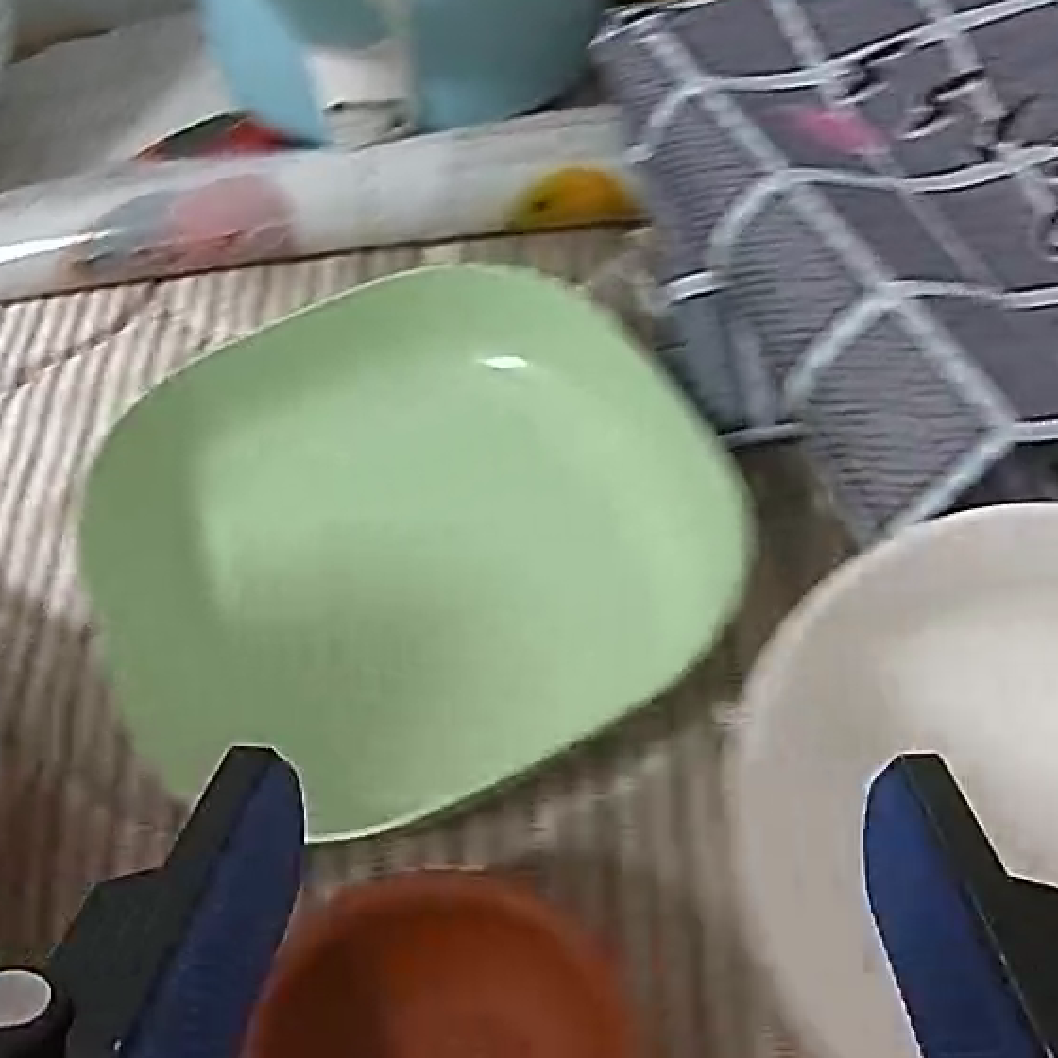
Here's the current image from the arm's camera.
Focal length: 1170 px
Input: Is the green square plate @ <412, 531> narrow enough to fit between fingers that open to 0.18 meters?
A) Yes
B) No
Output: A)
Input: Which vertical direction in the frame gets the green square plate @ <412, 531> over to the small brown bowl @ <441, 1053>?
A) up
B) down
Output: B)
